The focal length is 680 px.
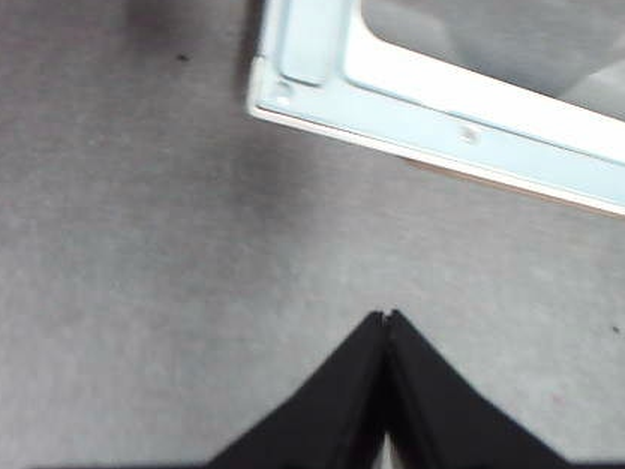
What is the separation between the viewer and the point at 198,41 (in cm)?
26.5

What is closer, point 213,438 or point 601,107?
point 213,438

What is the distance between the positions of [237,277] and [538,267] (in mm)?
144

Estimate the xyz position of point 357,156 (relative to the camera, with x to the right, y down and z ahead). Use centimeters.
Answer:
(1.9, -3.3, 28.6)

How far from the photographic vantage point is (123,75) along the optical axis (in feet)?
0.837

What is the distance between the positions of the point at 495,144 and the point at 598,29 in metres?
0.135

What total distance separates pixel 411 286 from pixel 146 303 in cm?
10.8

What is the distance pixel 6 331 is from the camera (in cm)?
23.8

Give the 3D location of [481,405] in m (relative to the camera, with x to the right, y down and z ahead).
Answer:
(0.023, 0.023, 0.092)

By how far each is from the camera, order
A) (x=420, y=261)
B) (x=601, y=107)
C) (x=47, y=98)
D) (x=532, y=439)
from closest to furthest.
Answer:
1. (x=532, y=439)
2. (x=47, y=98)
3. (x=420, y=261)
4. (x=601, y=107)

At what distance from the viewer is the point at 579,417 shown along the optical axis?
31.6 cm

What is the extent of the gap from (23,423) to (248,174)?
0.371ft

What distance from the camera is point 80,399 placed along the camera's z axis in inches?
9.60

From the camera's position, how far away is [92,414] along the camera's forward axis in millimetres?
245

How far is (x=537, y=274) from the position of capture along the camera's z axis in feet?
1.029

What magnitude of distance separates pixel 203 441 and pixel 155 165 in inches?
4.00

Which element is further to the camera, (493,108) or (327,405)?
(493,108)

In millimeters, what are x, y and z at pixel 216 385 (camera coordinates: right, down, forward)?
(-35, 55, 259)

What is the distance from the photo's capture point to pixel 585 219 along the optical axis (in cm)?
32.6

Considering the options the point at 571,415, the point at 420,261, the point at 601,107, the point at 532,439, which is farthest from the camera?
the point at 601,107

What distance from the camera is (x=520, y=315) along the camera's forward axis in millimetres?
309

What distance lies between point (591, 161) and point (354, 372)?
206 millimetres

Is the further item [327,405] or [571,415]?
[571,415]
